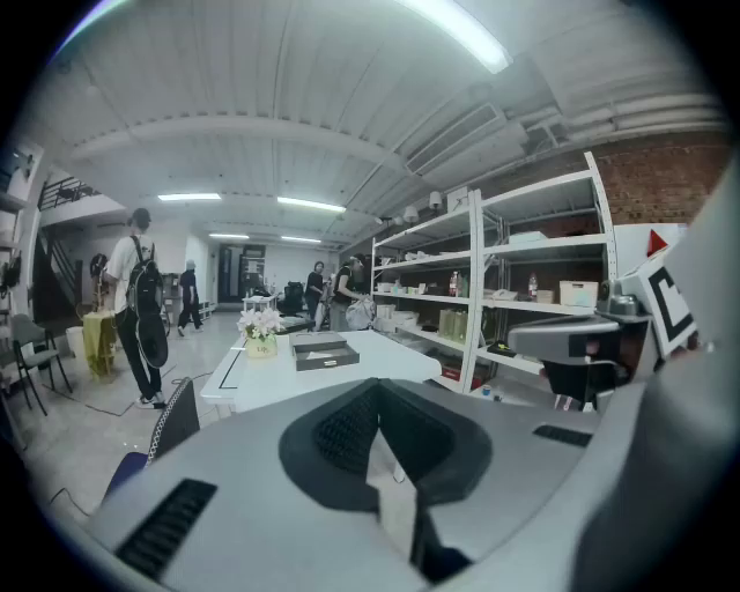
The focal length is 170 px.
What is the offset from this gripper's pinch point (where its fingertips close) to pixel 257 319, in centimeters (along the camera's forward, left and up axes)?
(46.3, 43.0, -3.3)

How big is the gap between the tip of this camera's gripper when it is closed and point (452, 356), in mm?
2238

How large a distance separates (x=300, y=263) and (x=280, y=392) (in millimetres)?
5730

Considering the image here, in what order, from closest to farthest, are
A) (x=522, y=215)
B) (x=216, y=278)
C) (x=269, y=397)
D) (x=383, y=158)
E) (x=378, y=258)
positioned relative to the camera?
(x=269, y=397) < (x=522, y=215) < (x=383, y=158) < (x=378, y=258) < (x=216, y=278)

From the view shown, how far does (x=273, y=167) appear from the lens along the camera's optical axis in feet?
6.85

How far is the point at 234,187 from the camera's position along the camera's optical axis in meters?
2.47

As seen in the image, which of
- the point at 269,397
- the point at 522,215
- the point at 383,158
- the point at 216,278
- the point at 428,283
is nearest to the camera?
the point at 269,397

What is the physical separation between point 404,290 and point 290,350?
74.74 inches

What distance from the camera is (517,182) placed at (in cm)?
142.7

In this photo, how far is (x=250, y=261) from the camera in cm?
482.0

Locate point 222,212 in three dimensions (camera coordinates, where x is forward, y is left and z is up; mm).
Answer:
(3325, 3728, 2102)

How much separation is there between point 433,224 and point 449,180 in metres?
0.86

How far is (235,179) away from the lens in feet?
7.36

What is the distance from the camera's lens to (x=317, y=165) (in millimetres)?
2241

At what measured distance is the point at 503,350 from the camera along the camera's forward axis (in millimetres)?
1225

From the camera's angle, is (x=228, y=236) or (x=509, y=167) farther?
(x=228, y=236)

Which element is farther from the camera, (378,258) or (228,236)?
(228,236)

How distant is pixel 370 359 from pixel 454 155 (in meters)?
2.25

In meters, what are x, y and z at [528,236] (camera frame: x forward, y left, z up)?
(1.010, -1.173, 0.448)

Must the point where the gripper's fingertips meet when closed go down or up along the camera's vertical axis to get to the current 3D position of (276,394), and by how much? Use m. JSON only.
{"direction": "down", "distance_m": 0.211}

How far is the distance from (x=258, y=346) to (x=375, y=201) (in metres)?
3.60

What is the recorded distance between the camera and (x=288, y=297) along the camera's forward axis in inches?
177.61

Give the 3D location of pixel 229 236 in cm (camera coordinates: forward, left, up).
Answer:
(402.3, 405.1, 170.3)

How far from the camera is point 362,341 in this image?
3.130 ft

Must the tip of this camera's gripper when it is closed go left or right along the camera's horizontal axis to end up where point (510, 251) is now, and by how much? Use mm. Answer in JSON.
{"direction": "right", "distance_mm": 1071}

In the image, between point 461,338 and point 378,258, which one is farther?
point 378,258

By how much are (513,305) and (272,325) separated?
59.10 inches
